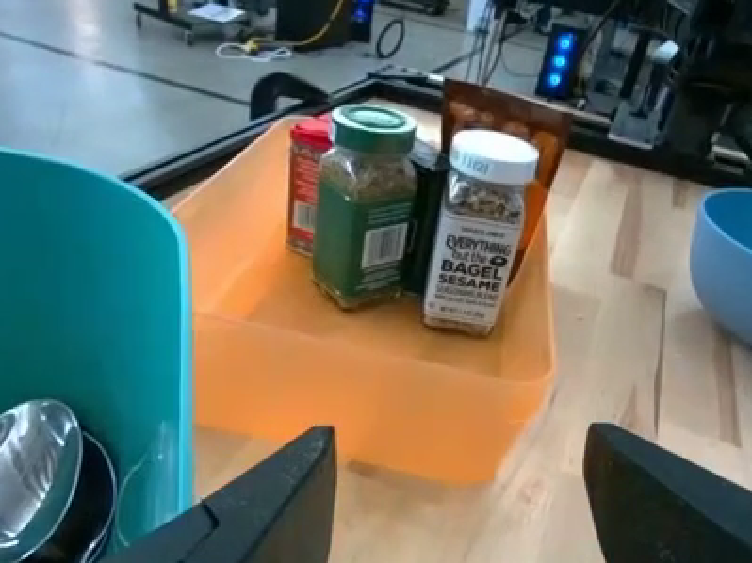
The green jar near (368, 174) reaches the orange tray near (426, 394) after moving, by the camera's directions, 2.8 centimetres right, 10.7 centimetres down and 7.9 centimetres back.
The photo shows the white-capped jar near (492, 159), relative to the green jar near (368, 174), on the right.
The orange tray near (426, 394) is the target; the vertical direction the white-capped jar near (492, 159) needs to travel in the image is down.
